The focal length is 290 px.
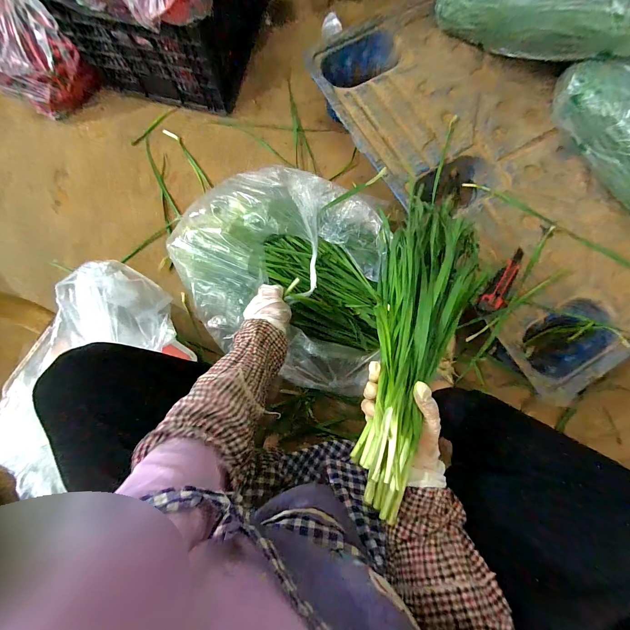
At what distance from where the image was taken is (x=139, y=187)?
79.9 centimetres

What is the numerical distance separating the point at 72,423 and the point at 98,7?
869 millimetres

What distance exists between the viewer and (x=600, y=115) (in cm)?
55.8

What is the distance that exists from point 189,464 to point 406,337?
0.266 meters

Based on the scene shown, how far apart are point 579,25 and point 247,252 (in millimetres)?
718

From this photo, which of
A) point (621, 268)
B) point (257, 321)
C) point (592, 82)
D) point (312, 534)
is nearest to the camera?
point (312, 534)

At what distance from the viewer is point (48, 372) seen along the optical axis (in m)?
0.333

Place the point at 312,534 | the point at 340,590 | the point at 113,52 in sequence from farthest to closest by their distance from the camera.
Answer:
1. the point at 113,52
2. the point at 312,534
3. the point at 340,590

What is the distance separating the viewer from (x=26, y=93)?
0.759 m

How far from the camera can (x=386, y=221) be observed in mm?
592

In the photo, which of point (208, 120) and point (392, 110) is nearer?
point (392, 110)

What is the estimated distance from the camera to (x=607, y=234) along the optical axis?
635 millimetres

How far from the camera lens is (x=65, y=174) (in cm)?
81.7

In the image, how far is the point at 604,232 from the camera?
0.637 meters

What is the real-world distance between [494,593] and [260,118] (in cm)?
107.7

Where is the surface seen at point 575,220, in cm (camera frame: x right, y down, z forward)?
(58.8, -21.3, 65.2)

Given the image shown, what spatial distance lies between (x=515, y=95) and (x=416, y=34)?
29.0 cm

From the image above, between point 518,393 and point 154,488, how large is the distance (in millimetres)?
767

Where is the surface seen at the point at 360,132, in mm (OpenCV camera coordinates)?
(105, -422, 668)

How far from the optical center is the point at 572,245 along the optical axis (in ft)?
2.042

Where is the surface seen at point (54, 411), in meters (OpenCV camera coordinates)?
(-0.319, 0.118, 0.354)

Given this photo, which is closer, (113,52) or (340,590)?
(340,590)
